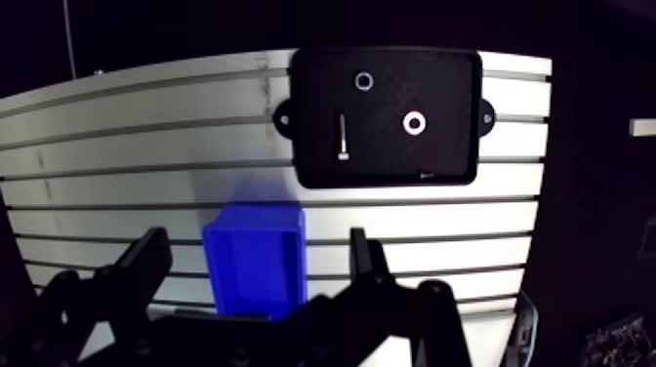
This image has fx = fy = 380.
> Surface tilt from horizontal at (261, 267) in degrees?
1
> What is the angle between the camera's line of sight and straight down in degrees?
19
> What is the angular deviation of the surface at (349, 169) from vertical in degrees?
89
